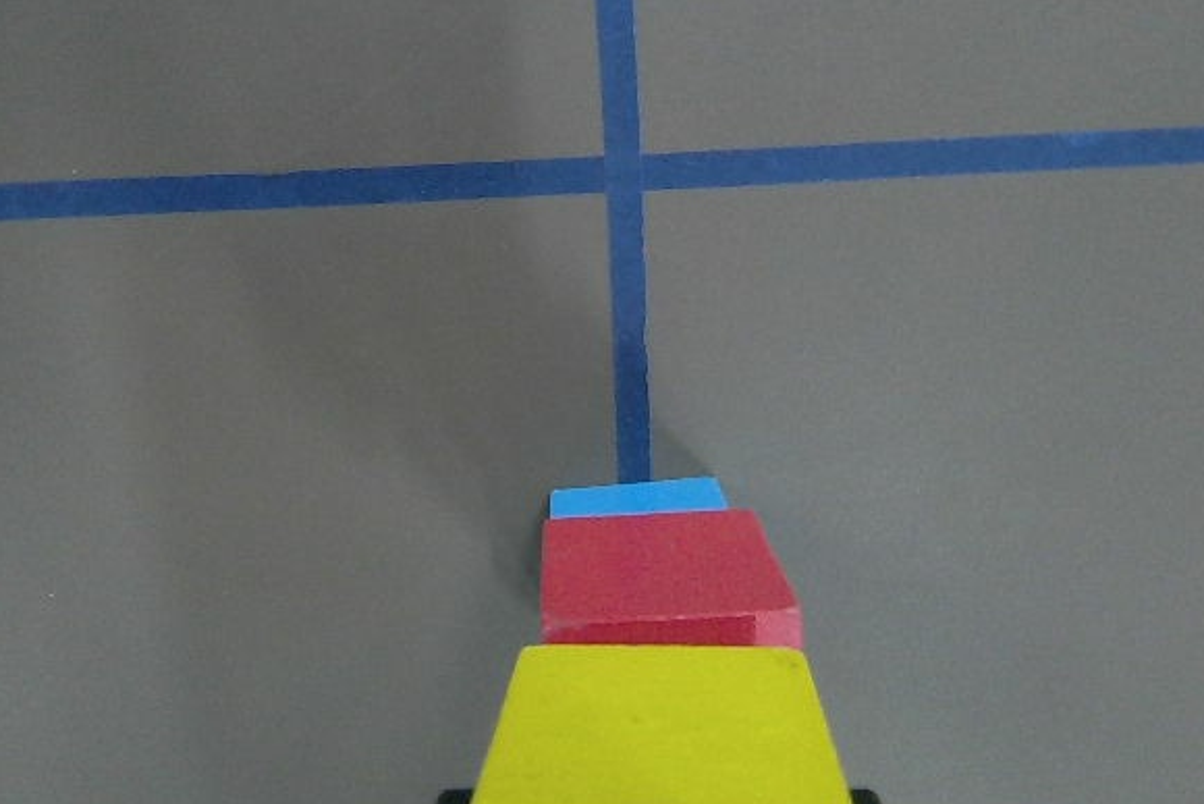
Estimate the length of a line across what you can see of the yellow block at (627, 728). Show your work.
Physical size ≈ 5.1 cm
Edge pixels: (497, 728), (827, 728)
Size in pixels = 827 − 497 = 330 px
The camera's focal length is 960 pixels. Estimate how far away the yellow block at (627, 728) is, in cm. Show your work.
Depth = focal length × physical size ÷ size in pixels = 960 × 5.1 ÷ 330 = 14.8 cm
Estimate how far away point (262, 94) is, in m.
0.257
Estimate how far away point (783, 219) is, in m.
0.268
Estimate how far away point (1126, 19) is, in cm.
25.8
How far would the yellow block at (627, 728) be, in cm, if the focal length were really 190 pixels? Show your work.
Depth = focal length × physical size ÷ size in pixels = 190 × 5.1 ÷ 330 = 2.9 cm
